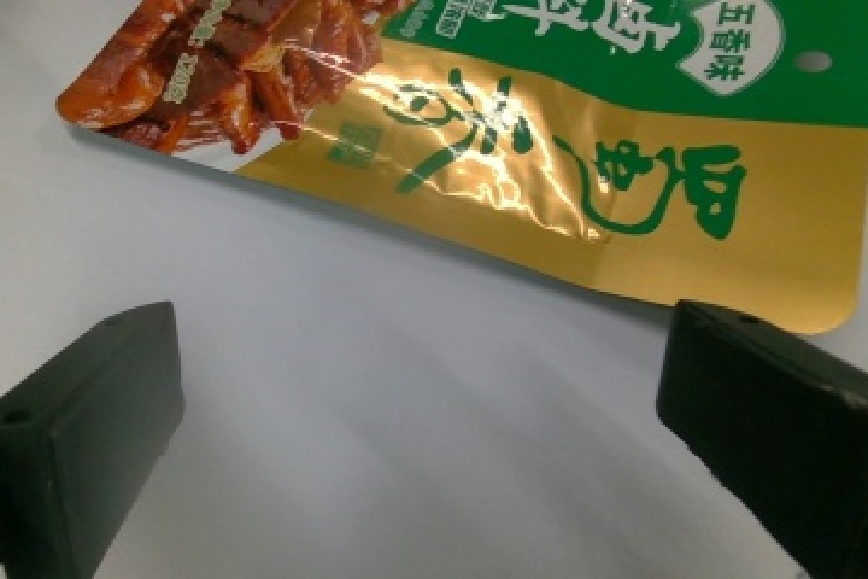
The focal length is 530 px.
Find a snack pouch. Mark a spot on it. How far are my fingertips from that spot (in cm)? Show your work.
Where the fingertips would meet: pixel (411, 329), depth ≈ 11.2 cm
Snack pouch: pixel (620, 141), depth ≈ 14.6 cm
Forward = object depth - fingertip depth = 14.6 - 11.2 = 3.4 cm
Right of the fingertips ≈ 6.2 cm
Down from the fingertips ≈ -5.0 cm
Straight-line distance = sqrt(forward^2 + right^2 + down^2) = sqrt(3.4^2 + 6.2^2 + (-5.0)^2) = 8.7 cm
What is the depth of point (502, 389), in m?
0.131
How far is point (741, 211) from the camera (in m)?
0.131
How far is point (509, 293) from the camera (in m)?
0.140
